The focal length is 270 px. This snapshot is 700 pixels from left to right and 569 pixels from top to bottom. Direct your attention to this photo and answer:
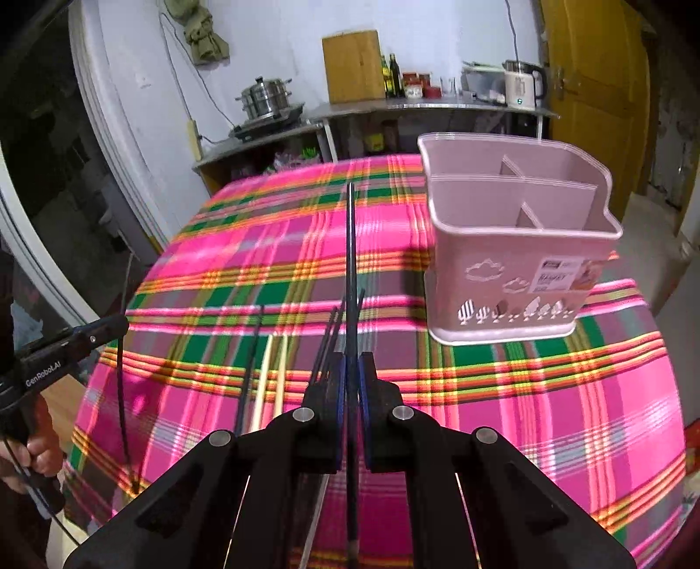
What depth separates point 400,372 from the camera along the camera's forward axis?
203mm

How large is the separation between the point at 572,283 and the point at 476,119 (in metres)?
1.458

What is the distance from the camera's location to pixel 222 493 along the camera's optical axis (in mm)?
48

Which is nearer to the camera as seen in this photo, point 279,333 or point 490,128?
point 279,333

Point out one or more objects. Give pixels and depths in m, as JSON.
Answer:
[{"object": "pink utensil basket", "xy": [516, 263], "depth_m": 0.145}]

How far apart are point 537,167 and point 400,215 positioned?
0.199 m

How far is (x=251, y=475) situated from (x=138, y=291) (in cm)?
47.7

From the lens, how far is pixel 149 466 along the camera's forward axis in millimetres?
170

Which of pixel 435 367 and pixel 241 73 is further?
pixel 241 73

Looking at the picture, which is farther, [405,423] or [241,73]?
[241,73]

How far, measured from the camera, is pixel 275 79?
0.996m

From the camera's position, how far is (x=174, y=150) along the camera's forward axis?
3.273 feet

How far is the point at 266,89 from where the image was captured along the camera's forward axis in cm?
100.3

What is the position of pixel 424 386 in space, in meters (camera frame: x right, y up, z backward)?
(0.058, -0.070, -0.191)

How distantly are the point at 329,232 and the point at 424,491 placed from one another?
332 mm

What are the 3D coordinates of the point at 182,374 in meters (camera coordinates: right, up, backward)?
(-0.180, -0.087, -0.242)

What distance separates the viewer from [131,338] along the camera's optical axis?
29.5 centimetres

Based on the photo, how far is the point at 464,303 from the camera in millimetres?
180
